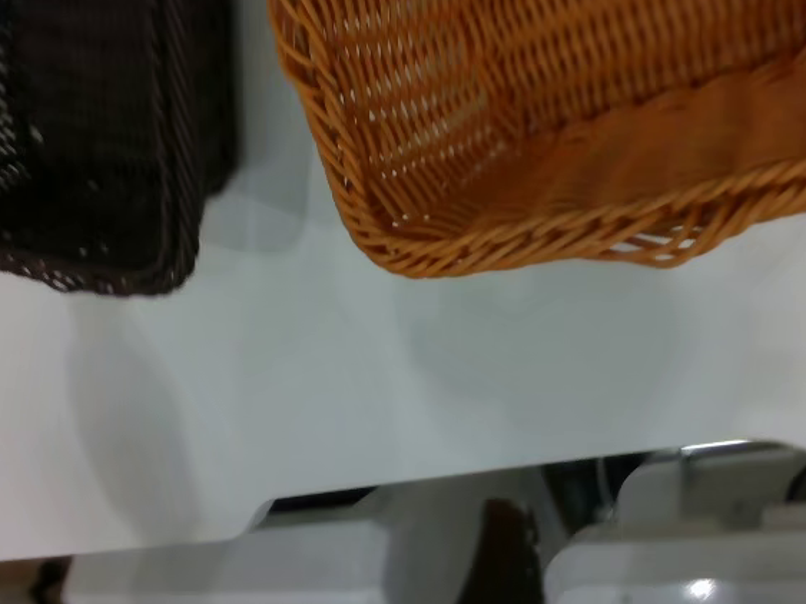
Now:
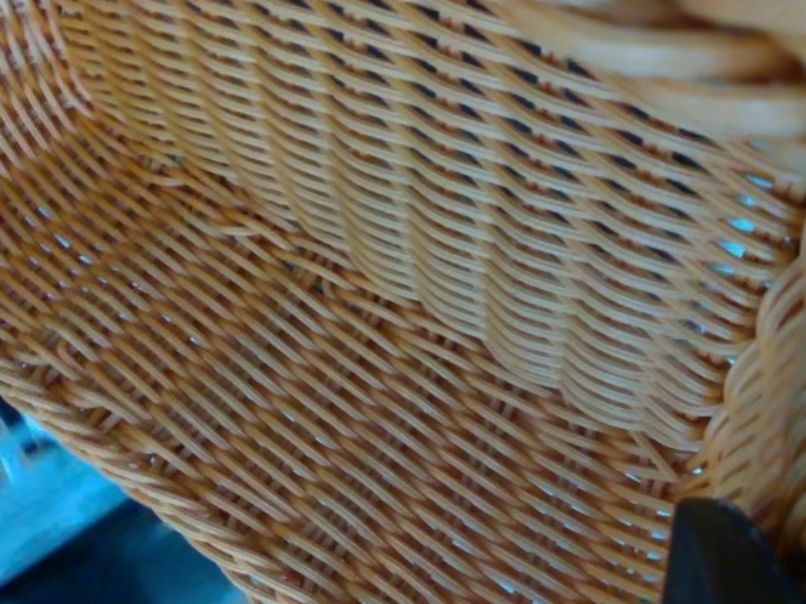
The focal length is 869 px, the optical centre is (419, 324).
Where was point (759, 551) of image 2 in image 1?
on the gripper
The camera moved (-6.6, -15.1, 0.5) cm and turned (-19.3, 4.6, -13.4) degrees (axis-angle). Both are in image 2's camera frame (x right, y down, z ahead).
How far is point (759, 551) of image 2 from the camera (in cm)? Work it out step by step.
Same point in image 1: it moves with the camera, so can't triangulate
Depth by eye ≈ 10.7 cm
